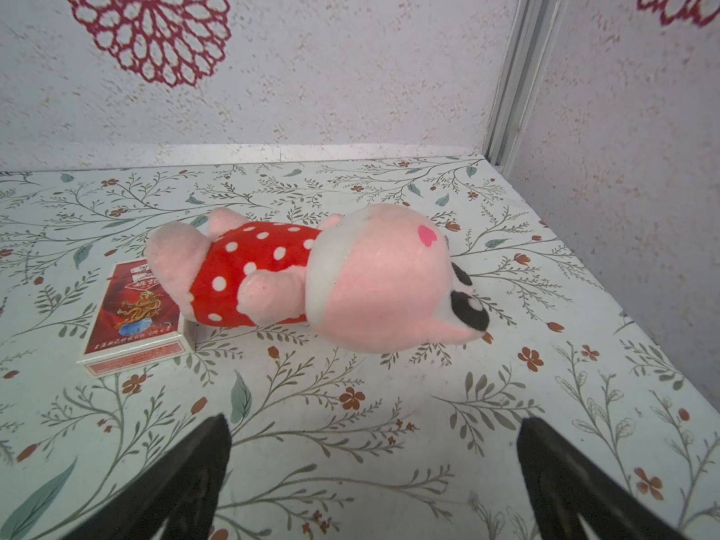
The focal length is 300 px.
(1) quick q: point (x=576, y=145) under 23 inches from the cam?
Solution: yes
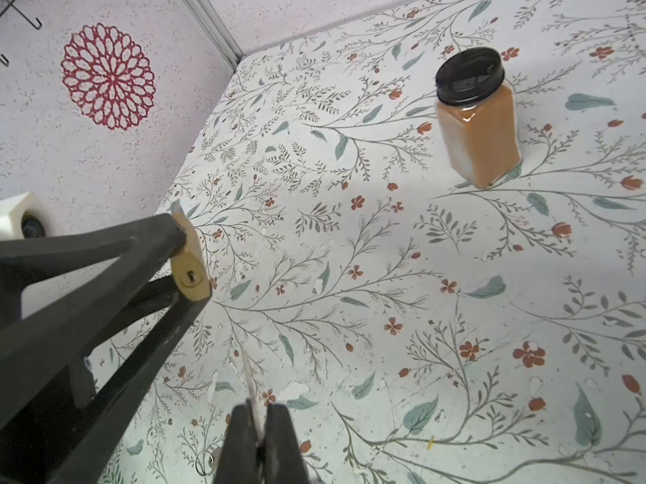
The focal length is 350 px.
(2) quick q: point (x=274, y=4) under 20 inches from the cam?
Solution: no
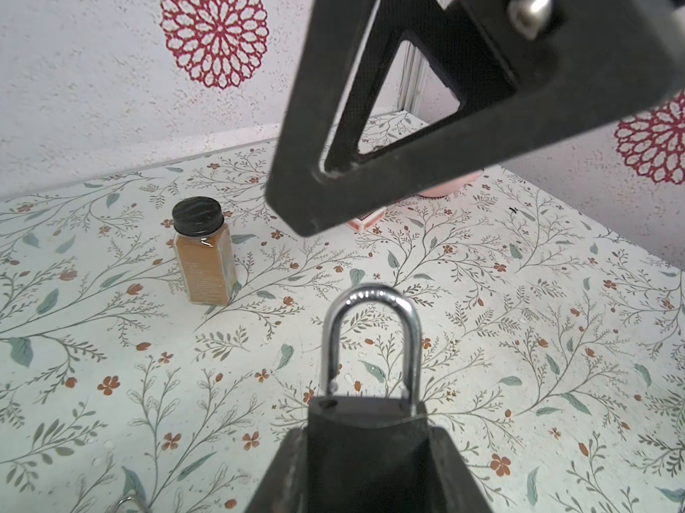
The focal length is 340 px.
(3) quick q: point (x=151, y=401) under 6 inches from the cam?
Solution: no
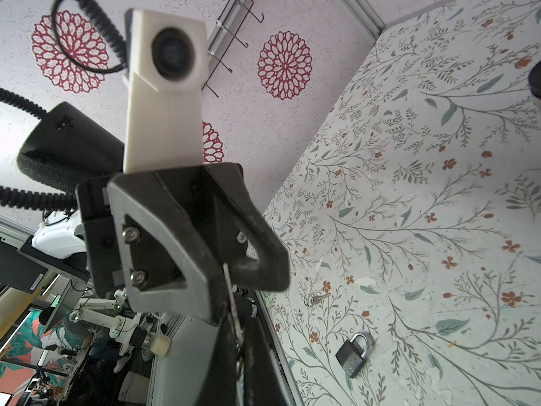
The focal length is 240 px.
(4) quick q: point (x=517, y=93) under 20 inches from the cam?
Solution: yes
